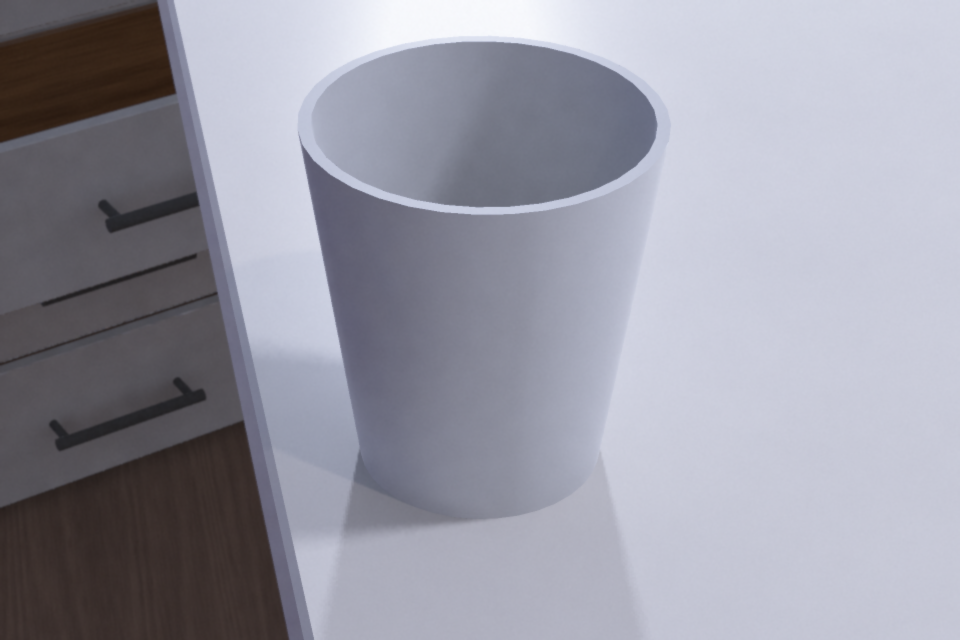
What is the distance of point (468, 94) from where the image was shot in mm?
557

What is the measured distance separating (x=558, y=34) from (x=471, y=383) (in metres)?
0.27

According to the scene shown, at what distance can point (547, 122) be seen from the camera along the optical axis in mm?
557

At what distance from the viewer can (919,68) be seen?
740 mm

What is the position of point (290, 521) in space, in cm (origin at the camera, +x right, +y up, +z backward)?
(-4.4, -4.7, -54.3)

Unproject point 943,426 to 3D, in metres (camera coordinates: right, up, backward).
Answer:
(0.115, -0.027, -0.578)

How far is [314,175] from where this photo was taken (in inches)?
19.97

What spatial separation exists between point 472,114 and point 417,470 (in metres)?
0.09

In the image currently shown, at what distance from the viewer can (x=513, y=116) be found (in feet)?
1.83

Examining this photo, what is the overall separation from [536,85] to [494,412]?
0.08m

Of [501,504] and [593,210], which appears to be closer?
[593,210]

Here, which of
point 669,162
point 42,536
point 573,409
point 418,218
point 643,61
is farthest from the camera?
point 42,536

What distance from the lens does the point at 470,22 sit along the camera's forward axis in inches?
30.10

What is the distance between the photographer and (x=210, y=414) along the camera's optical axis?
203.6cm

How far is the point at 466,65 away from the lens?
0.55 metres

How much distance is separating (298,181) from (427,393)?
17.0 centimetres

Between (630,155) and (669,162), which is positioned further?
(669,162)

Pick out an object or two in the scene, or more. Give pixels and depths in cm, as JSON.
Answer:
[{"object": "cup", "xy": [482, 292], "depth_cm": 49.9}]
